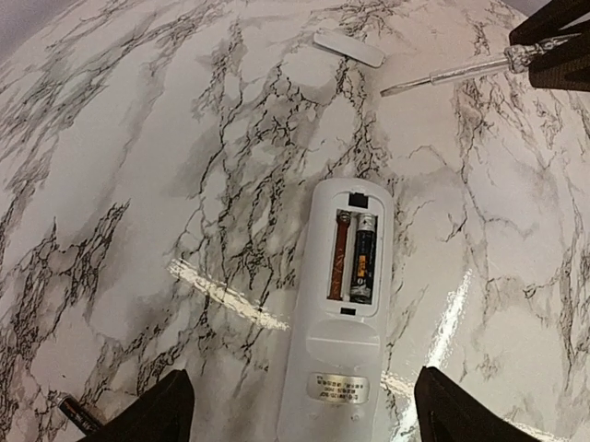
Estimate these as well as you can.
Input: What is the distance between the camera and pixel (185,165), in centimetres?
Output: Approximately 18.0 cm.
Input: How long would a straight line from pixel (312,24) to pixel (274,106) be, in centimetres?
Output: It's about 11.5 cm.
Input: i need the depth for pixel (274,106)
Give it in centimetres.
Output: Looks like 20.1 cm.
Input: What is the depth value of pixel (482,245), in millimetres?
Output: Maybe 175 mm.
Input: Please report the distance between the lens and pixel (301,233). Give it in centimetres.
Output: I'd say 16.9 cm.
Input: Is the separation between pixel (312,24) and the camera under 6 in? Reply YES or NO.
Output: NO
